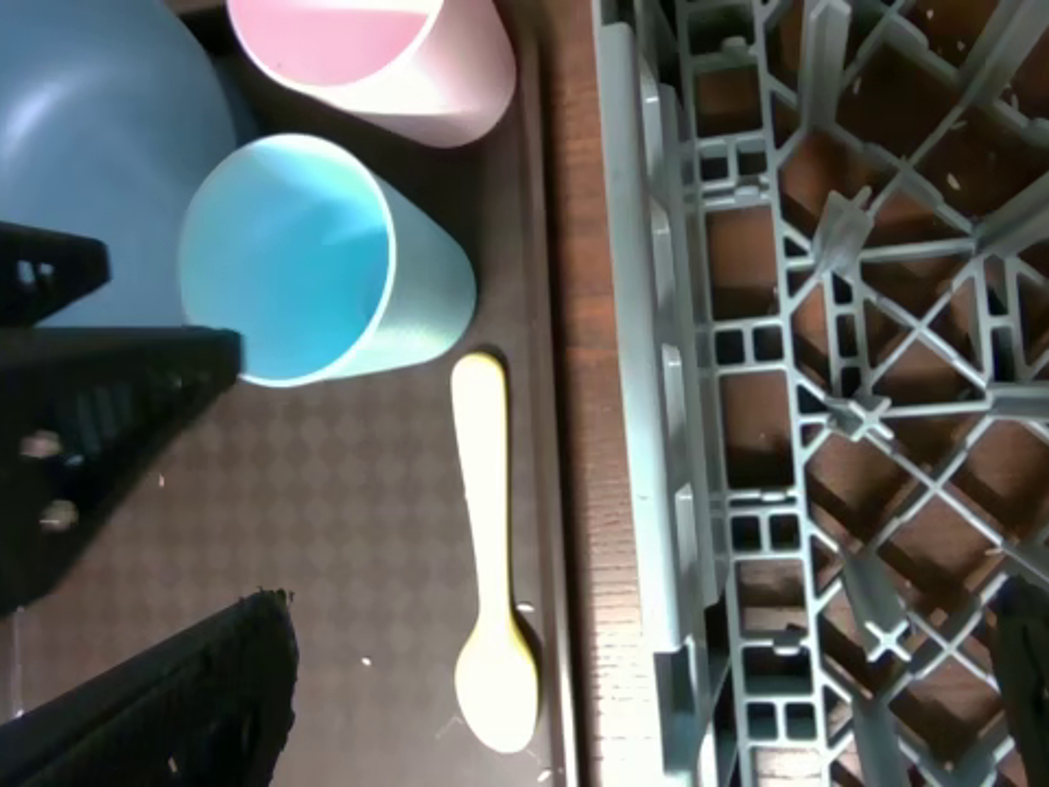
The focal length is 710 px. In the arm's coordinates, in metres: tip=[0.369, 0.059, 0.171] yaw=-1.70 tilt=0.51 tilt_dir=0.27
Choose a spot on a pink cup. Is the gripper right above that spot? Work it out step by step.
Pink cup: at (405, 62)
Spot straight below the gripper: (724, 509)
Error right in the image ≈ -0.088 m
Error up in the image ≈ 0.135 m
Image right, in the arm's axes = (cos(yaw), sin(yaw)) = (cos(-1.70), sin(-1.70)) = (-0.129, -0.992)
Image up, in the arm's axes = (-sin(yaw), cos(yaw)) = (0.992, -0.129)
Move = error right * image right + error up * image up = -0.088 * (-0.129, -0.992) + 0.135 * (0.992, -0.129) = (0.145, 0.070) m
Goal = tip + move = (0.369, 0.059) + (0.145, 0.070) = (0.514, 0.129) m
Distance to move = sqrt(0.145^2 + 0.070^2) = 0.161 m
Lined up (within 0.02 m)? 0.161 >= 0.02, so no
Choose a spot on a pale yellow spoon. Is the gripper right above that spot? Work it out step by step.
Pale yellow spoon: at (497, 676)
Spot straight below the gripper: (724, 509)
Error right in the image ≈ -0.092 m
Error up in the image ≈ -0.071 m
Image right, in the arm's axes = (cos(yaw), sin(yaw)) = (cos(-1.70), sin(-1.70)) = (-0.129, -0.992)
Image up, in the arm's axes = (-sin(yaw), cos(yaw)) = (0.992, -0.129)
Move = error right * image right + error up * image up = -0.092 * (-0.129, -0.992) + (-0.071) * (0.992, -0.129) = (-0.059, 0.100) m
Goal = tip + move = (0.369, 0.059) + (-0.059, 0.100) = (0.310, 0.159) m
Distance to move = sqrt((-0.059)^2 + 0.100^2) = 0.116 m
Lined up (within 0.02 m)? 0.116 >= 0.02, so no
